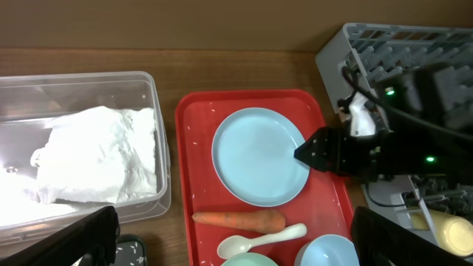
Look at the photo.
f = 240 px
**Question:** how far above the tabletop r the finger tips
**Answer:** The tips are 313 millimetres up.

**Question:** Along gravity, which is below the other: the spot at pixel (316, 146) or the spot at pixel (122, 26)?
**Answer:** The spot at pixel (122, 26) is lower.

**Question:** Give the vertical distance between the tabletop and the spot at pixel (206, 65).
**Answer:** Its height is 0 millimetres.

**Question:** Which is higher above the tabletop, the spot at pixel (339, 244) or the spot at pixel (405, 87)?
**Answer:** It's the spot at pixel (405, 87).

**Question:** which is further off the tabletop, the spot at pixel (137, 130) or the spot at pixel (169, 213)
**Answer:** It's the spot at pixel (137, 130).

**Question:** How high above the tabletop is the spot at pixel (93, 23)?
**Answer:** Its height is 64 millimetres.

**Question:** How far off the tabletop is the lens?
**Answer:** The camera is at 412 millimetres.

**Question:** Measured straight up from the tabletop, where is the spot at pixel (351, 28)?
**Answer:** Its height is 94 millimetres.

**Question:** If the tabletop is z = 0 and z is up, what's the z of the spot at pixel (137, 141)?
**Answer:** Its height is 35 millimetres.

